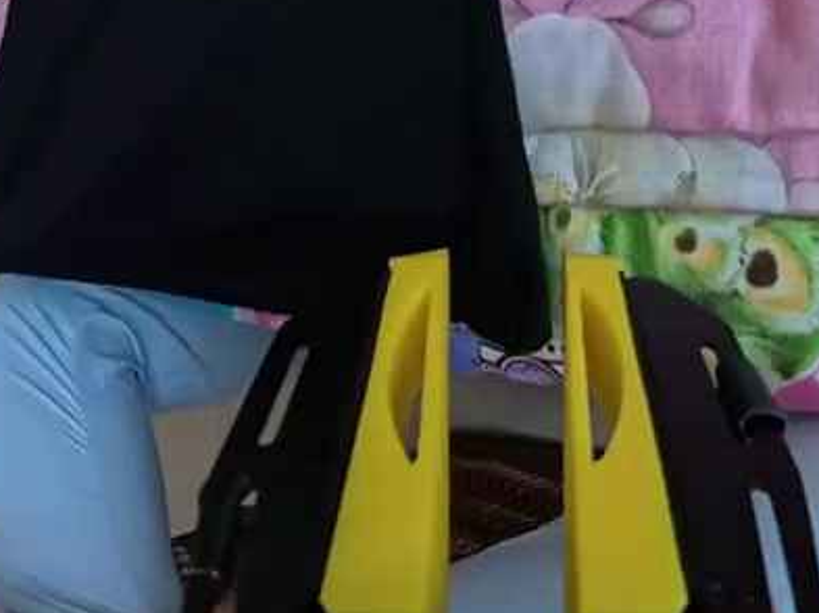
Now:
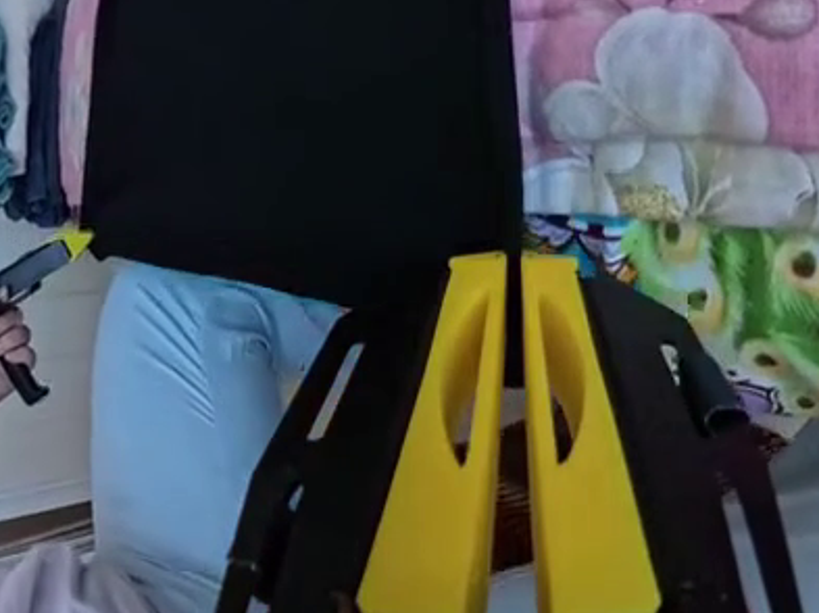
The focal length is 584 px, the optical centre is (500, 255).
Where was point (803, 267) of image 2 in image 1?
[685, 243]
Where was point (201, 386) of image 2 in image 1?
[74, 412]
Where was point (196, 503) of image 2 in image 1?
[72, 533]
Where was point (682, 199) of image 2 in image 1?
[573, 184]
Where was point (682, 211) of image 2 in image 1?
[573, 196]
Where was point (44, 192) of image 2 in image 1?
out of view
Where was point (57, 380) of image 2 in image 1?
out of view
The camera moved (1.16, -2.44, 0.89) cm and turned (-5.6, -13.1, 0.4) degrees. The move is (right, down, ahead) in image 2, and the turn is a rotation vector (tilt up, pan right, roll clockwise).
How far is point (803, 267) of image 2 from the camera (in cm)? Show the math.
Same point in image 1: (685, 243)
Lens distortion: too large to triangulate
Depth by eye ≈ 14.8 cm
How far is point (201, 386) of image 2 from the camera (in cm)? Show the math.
Same point in image 1: (74, 412)
Lens distortion: too large to triangulate
Depth by eye ≈ 43.7 cm
